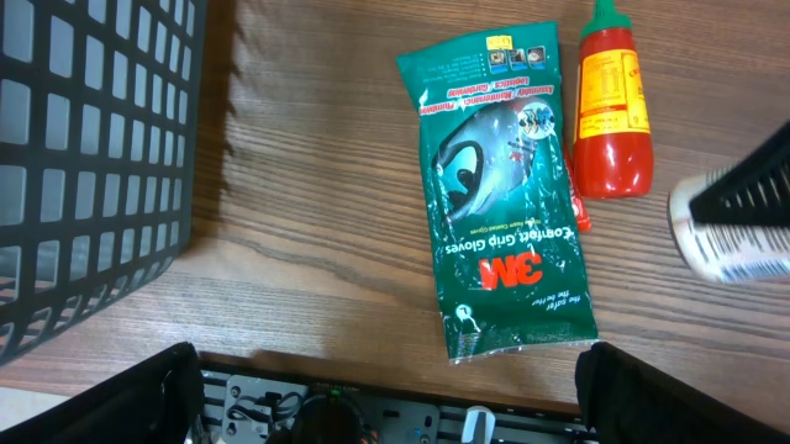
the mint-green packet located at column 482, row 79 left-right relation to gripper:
right
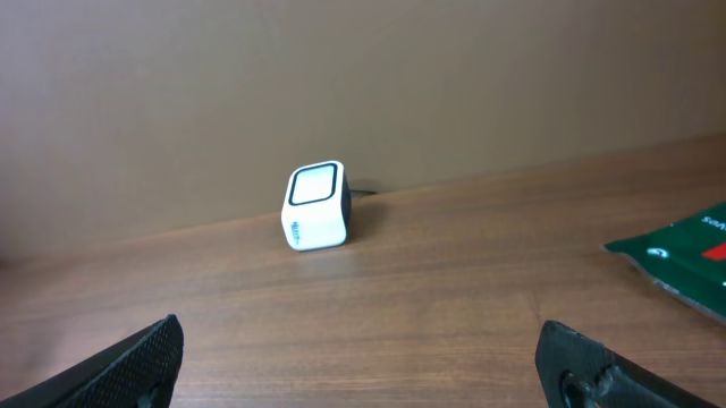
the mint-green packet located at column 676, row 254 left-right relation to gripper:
right
